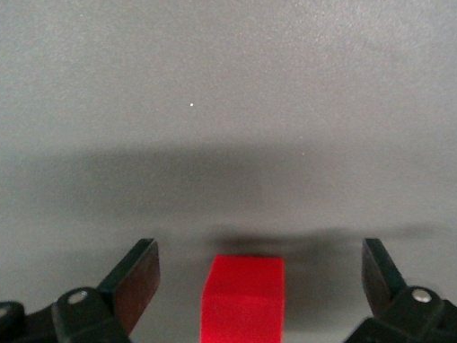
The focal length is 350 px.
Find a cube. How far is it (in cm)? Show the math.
Location: (243, 299)
Opposite edges: (201, 299), (285, 299)
Size in pixels = 285 - 201 = 84 px
True size ≈ 3.4 cm
Distance from the camera = focal length × true size / size in pixels = 350 × 3.4 / 84 = 14.2 cm
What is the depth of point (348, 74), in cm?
17.2
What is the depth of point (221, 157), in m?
0.174
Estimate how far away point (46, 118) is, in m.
0.169
